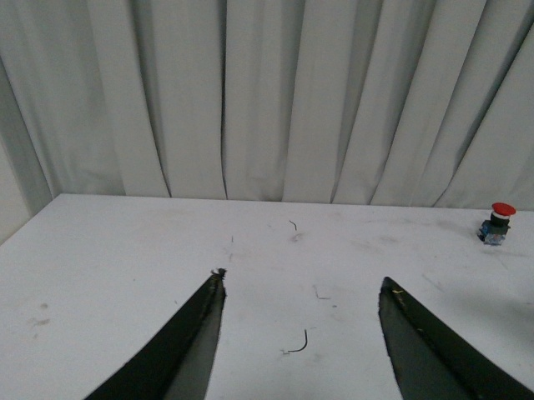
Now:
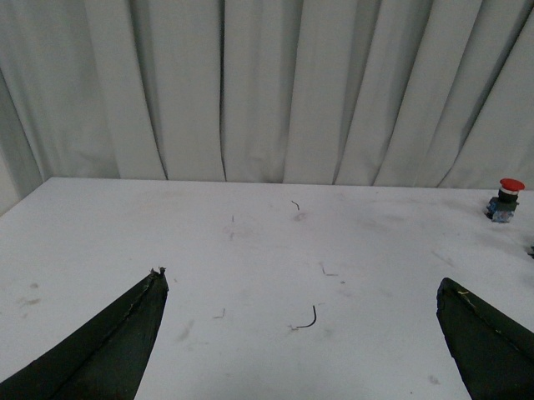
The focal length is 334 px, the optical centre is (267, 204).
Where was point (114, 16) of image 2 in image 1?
[121, 47]
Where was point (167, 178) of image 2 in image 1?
[170, 196]
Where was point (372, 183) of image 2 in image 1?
[369, 202]
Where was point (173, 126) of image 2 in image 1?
[176, 148]
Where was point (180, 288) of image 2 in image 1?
hidden
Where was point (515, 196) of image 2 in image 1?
[506, 220]
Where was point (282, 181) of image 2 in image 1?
[281, 199]
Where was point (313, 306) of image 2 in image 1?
[305, 330]
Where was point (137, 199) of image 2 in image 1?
[141, 217]
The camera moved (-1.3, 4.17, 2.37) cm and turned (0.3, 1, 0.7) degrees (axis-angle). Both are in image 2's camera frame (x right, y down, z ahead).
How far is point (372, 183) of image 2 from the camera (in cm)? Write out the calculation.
Same point in image 1: (369, 202)
Lens distortion: small
Corrected for the turn = (369, 202) rotated by (-0.3, -1, -0.7) degrees = (363, 203)
Parallax in y = 203 - 183 = 20 px
Pixels from centre = 203 - 204 = -1 px
Depth = (focal length * move down - pixels from centre * move ahead) / parallax = (334 * 4.17 - (-1) * 2.37) / 20 = (1392.78 - (-2.37)) / 20 = 1395.15 / 20 = 69.8 cm
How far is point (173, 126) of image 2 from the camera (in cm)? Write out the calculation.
Same point in image 1: (176, 148)
Lens distortion: small
Corrected for the turn = (176, 148) rotated by (-0.3, -1, -0.7) degrees = (169, 151)
Parallax in y = 151 - 126 = 25 px
Pixels from centre = 151 - 204 = -53 px
Depth = (focal length * move down - pixels from centre * move ahead) / parallax = (334 * 4.17 - (-53) * 2.37) / 25 = (1392.78 - (-125.61)) / 25 = 1518.39 / 25 = 60.7 cm
